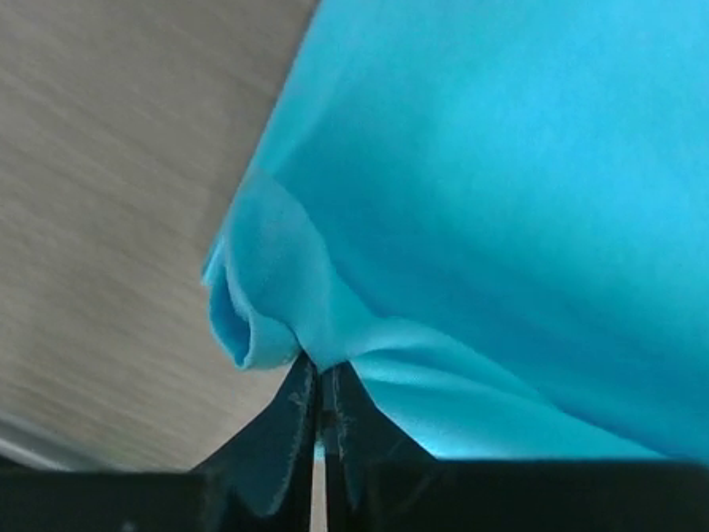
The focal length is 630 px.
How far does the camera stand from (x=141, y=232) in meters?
0.235

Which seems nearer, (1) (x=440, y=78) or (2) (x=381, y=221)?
(1) (x=440, y=78)

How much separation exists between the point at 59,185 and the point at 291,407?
0.164 m

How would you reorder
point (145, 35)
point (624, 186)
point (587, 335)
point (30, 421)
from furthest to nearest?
point (30, 421) → point (587, 335) → point (624, 186) → point (145, 35)

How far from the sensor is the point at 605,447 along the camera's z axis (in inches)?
10.50

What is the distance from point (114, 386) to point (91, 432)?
0.116 feet

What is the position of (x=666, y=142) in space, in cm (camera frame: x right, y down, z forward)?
(10.5, -4.2, 21.3)

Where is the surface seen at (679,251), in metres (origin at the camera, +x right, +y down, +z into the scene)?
(0.120, -0.005, 0.232)

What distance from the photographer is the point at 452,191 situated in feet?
0.729

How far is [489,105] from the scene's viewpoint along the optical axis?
0.679 ft

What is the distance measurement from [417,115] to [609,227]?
0.270ft

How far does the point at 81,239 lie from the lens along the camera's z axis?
23.7 centimetres

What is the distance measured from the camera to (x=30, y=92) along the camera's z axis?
8.20 inches

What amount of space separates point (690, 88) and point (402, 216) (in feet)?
0.334

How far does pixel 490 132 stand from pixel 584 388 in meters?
0.119

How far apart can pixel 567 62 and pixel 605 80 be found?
0.56 inches

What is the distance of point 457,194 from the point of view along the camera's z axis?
0.223 meters

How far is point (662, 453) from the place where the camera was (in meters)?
0.273

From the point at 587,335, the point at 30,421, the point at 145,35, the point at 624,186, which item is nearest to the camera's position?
the point at 145,35

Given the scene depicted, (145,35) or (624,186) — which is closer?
(145,35)

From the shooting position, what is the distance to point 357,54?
20.0 centimetres

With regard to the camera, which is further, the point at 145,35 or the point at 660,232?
the point at 660,232

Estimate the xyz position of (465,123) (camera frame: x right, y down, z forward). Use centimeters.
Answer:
(3.7, -4.7, 21.0)
